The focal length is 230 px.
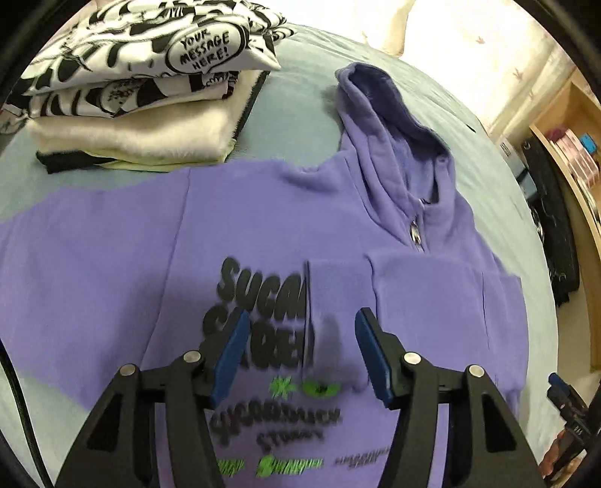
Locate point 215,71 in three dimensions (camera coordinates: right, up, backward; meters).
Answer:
(-0.059, 0.131, -0.118)

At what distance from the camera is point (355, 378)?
146 mm

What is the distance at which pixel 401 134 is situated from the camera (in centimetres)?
27.9

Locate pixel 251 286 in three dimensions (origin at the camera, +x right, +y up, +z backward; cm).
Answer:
(-3.2, -2.1, -15.2)

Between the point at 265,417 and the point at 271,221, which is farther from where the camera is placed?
the point at 271,221

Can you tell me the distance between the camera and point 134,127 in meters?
0.138

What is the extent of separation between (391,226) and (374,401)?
0.521ft

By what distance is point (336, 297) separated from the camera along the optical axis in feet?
0.546

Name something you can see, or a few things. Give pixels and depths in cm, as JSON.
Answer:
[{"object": "grey-blue bed", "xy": [300, 98], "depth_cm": 28.2}, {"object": "purple zip hoodie", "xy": [262, 233], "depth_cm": 17.0}]

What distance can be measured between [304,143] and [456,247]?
0.715 feet

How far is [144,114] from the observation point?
13.5 centimetres

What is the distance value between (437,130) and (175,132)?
499 mm

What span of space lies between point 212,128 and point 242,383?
185 mm

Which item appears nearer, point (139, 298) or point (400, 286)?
point (139, 298)

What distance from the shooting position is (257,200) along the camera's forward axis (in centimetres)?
17.9

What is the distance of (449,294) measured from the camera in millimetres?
197

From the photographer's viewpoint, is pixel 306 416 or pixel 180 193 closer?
pixel 306 416

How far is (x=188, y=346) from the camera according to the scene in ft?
0.392
